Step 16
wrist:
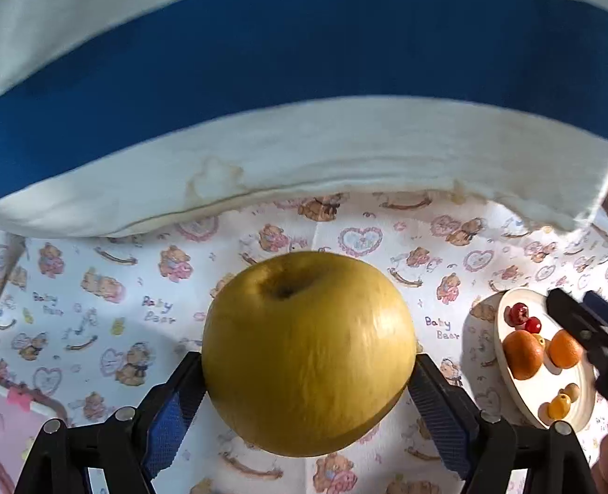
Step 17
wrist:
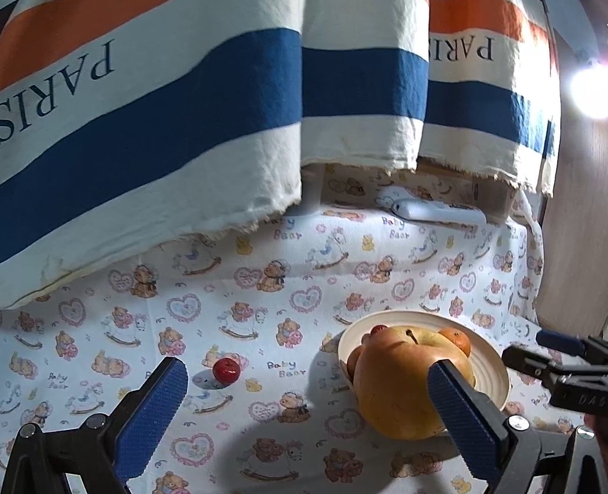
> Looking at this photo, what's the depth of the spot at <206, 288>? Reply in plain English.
Roughly 27.1 centimetres.
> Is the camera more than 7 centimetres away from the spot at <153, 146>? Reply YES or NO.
YES
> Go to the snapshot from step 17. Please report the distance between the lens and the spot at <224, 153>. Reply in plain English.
Roughly 14.9 centimetres from the viewpoint.
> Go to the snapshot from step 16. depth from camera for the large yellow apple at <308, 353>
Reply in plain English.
Somewhere near 7.1 centimetres.
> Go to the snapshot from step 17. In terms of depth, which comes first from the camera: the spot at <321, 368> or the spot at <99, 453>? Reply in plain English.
the spot at <99, 453>
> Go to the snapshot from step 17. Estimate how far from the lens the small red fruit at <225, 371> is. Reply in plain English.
Its depth is about 24.0 centimetres.
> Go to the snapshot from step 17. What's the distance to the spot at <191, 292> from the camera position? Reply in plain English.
I'd estimate 26.8 centimetres.
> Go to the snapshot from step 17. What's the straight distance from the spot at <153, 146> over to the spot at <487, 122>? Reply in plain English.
Estimated: 33.8 centimetres.
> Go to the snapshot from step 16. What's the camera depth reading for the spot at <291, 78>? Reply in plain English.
10.1 centimetres or so.
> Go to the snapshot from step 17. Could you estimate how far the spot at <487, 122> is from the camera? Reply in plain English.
It's about 26.4 centimetres away.
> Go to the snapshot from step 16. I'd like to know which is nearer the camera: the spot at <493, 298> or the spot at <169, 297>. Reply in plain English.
The spot at <169, 297>, by the look of it.
